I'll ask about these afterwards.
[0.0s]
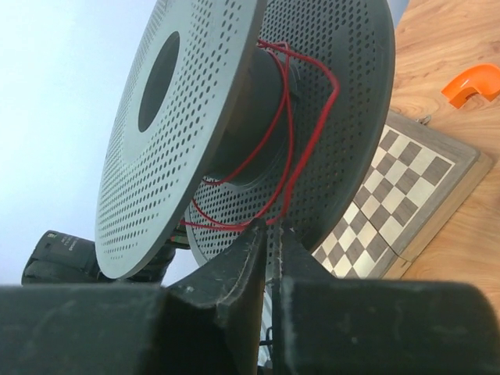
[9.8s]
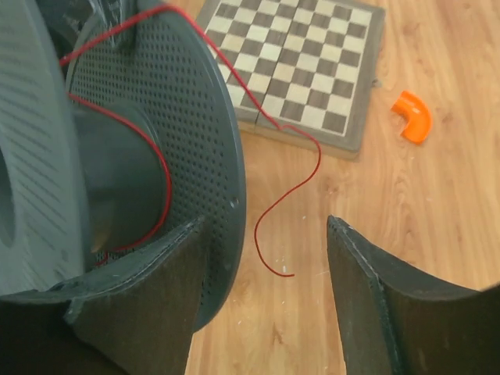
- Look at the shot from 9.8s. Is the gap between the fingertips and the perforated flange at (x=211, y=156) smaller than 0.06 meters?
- Yes
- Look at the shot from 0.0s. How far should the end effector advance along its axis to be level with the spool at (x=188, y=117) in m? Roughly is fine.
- Roughly 0.01 meters
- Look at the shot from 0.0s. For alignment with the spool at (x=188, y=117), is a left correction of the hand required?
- Yes
